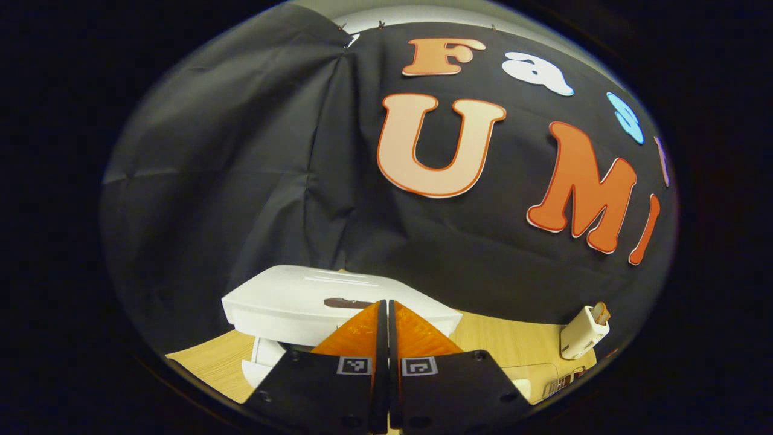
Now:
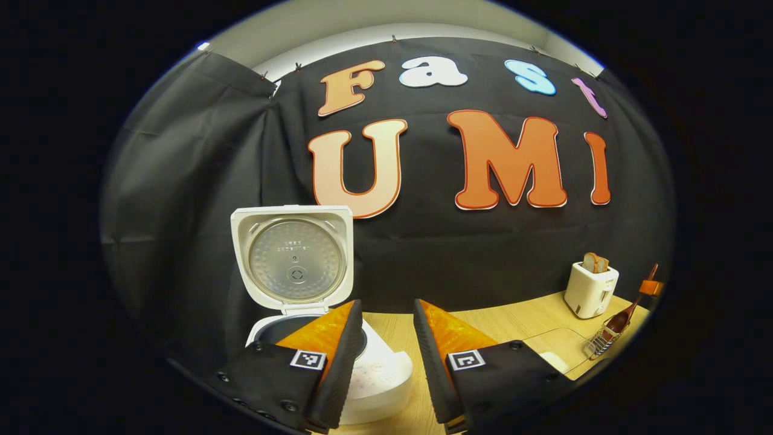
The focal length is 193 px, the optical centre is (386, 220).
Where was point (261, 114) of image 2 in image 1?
[333, 60]
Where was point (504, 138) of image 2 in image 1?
[594, 168]
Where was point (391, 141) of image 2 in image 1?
[484, 125]
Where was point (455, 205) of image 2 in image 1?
[525, 216]
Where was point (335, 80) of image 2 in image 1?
[426, 45]
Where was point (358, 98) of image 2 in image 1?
[453, 69]
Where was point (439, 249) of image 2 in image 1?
[489, 253]
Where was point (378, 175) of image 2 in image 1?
[459, 156]
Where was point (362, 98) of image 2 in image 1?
[458, 70]
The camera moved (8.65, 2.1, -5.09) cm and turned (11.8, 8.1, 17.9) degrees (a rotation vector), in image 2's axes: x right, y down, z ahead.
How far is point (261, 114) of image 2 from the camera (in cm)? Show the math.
Same point in image 1: (333, 60)
Lens distortion: too large to triangulate
Depth ≈ 69.6 cm
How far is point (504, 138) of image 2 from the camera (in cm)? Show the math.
Same point in image 1: (594, 168)
Lens distortion: too large to triangulate
Depth ≈ 39.9 cm
